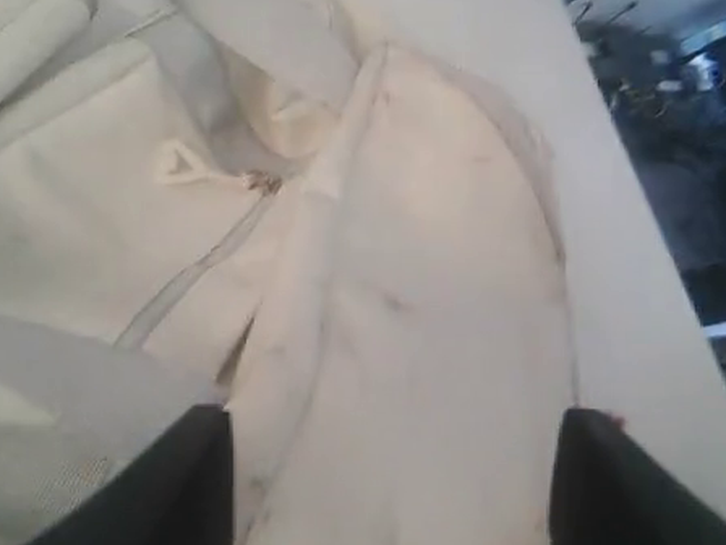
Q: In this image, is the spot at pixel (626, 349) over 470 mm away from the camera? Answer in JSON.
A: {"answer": true}
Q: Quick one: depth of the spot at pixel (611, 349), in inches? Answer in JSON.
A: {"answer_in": 26}
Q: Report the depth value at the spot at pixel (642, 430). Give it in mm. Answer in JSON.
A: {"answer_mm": 637}
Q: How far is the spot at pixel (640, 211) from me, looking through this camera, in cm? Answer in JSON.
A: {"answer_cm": 79}
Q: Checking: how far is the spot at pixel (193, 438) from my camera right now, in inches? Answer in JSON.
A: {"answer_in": 4}
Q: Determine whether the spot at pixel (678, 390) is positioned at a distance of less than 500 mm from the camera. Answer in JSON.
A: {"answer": false}
